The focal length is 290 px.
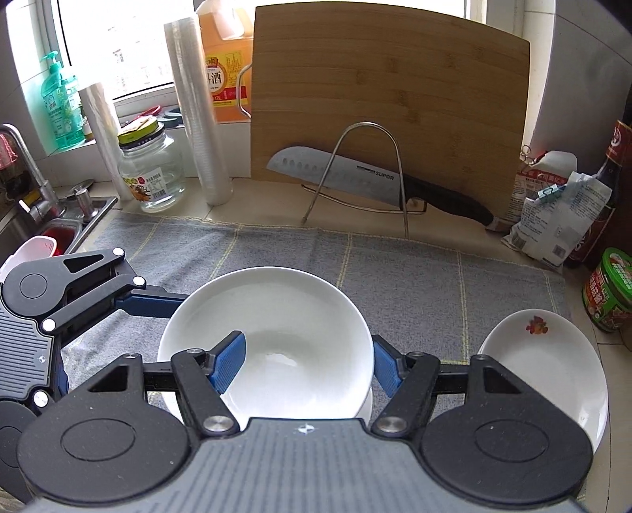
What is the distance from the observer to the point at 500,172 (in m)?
0.30

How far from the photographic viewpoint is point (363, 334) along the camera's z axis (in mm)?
132

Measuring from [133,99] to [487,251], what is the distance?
77.3 centimetres

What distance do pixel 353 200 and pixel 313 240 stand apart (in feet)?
0.34

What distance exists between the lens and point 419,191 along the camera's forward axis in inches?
12.81

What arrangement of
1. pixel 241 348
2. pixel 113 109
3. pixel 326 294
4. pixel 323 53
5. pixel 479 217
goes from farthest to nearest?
pixel 113 109 → pixel 479 217 → pixel 323 53 → pixel 326 294 → pixel 241 348

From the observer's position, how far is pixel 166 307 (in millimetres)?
147

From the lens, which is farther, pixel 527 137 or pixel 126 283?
pixel 527 137

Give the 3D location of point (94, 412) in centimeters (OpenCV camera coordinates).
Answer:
(-4.9, 3.2, 4.8)

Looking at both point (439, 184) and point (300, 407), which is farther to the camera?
point (439, 184)

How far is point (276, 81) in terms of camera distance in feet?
1.02

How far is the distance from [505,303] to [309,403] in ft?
0.95

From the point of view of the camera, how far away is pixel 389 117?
0.30 m

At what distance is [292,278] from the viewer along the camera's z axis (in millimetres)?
156

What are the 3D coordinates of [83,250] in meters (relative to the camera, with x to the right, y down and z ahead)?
(-0.387, -0.035, 0.404)

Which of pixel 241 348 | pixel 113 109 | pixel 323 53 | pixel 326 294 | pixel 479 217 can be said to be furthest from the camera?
pixel 113 109

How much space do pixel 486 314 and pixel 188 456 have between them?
13.18 inches

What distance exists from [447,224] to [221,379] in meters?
0.39

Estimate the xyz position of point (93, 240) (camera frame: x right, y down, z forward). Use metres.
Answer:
(-0.376, -0.052, 0.418)

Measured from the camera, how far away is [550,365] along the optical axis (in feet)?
0.71

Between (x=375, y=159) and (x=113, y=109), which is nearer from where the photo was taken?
(x=375, y=159)

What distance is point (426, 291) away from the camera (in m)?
0.32

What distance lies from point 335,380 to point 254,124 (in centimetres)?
33.3
